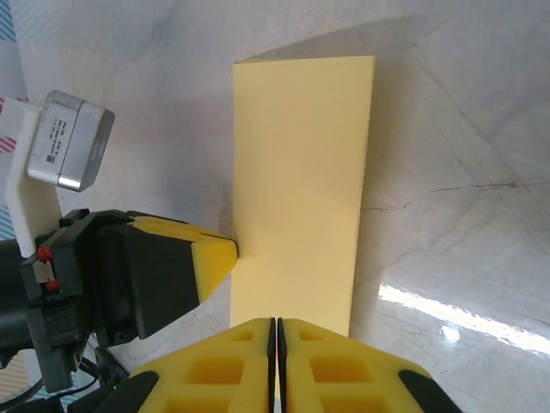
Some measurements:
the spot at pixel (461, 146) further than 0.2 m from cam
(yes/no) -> no
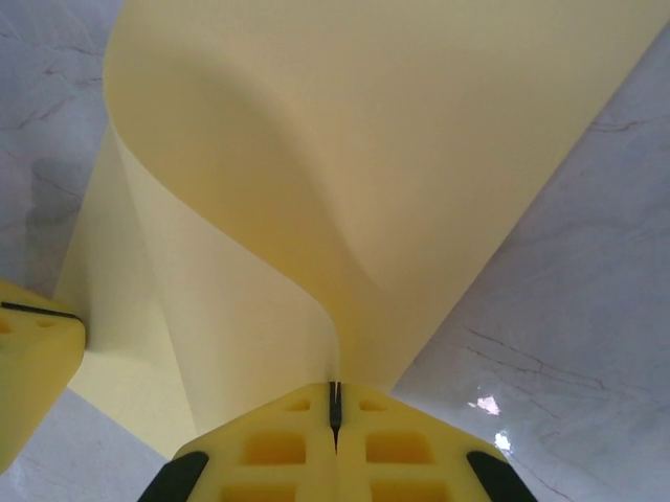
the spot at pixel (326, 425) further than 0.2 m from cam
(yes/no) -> no
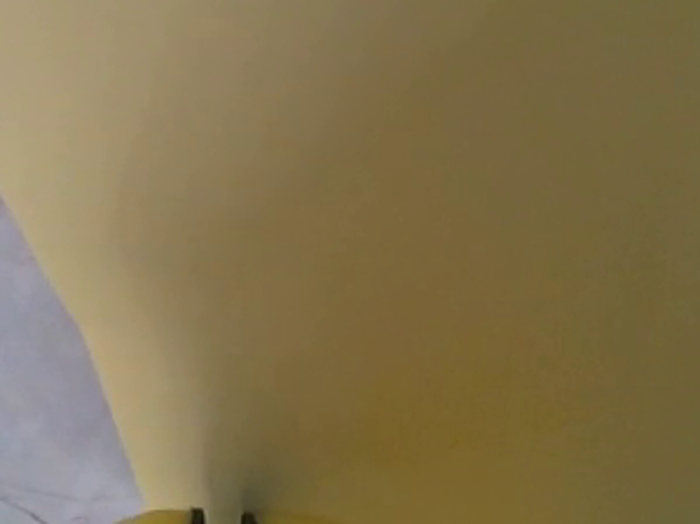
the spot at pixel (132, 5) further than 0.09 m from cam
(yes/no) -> no
